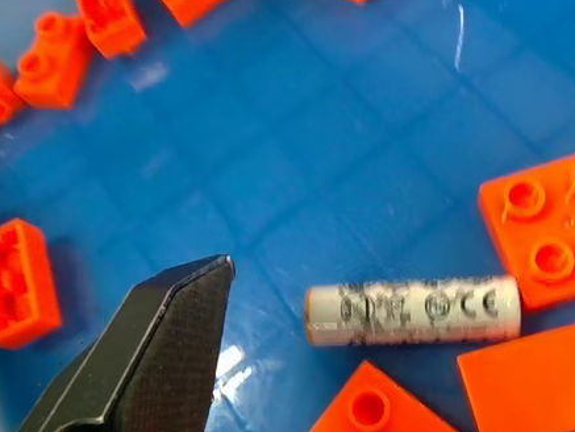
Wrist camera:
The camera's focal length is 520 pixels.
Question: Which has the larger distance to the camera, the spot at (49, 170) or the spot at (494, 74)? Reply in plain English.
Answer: I think the spot at (49, 170).

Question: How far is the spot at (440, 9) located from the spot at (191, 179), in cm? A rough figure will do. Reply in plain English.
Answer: Close to 9 cm.

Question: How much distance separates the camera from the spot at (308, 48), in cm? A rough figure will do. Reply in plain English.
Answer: Around 17 cm.

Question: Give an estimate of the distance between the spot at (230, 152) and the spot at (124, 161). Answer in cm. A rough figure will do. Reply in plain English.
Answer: Straight line: 3 cm.

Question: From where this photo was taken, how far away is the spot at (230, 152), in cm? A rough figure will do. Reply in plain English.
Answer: Its depth is about 16 cm.

